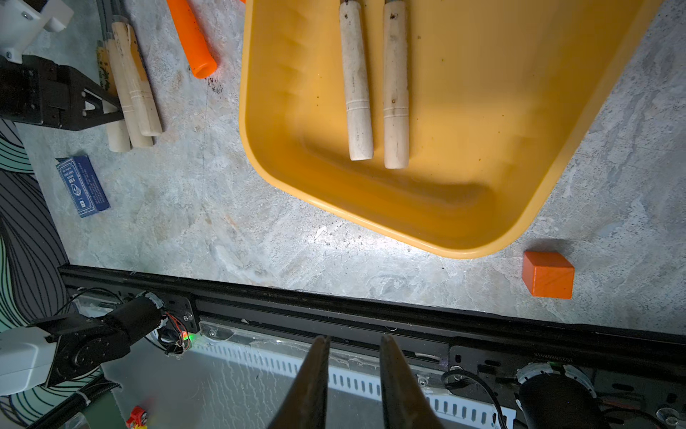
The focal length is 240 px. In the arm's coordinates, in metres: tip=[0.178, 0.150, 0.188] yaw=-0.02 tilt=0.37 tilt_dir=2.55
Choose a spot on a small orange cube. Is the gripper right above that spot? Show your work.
Small orange cube: at (548, 270)
Going straight down, the gripper lands at: (393, 241)
Offset right in the picture ≈ 0.130 m
Offset up in the picture ≈ -0.025 m
Picture right, in the arm's axes = (cos(yaw), sin(yaw)) = (cos(-0.02), sin(-0.02)) = (1.000, -0.020)
Picture up, in the arm's axes = (-sin(yaw), cos(yaw)) = (0.020, 1.000)
Move = offset right · picture right + offset up · picture up = 0.130 · (1.000, -0.020) + (-0.025) · (0.020, 1.000) = (0.130, -0.028) m
Goal = tip + move = (0.178, 0.150) + (0.130, -0.028) = (0.308, 0.122) m
Distance to move = √(0.130² + (-0.028)²) = 0.133 m
Lined up (within 0.02 m)? 0.133 ≥ 0.02, so no
